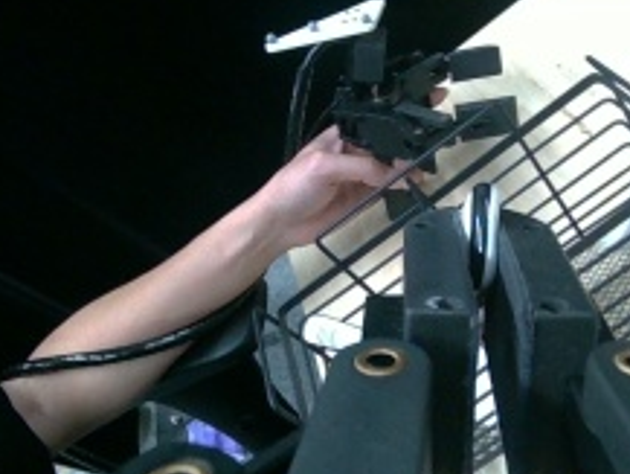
Q: How far does pixel (65,111) lie from the point of view of this shot (cm)?
A: ~127 cm
Q: How far does pixel (326,167) lie from the point of view of this shot (cm)?
A: ~45 cm
Q: How far does pixel (166,237) lie from the point of view of this shot (cm)?
A: ~152 cm
Q: How far does pixel (33,173) lie from the point of view of this shot (cm)?
A: ~135 cm
Q: How far does pixel (315,27) lie from the point of view of this shot (cm)?
A: ~41 cm
Q: How far does pixel (143,149) lie from the point of view of this shot (cm)?
A: ~135 cm
Q: How far does pixel (564,129) lie from the point of view of this shot (cm)?
A: ~43 cm
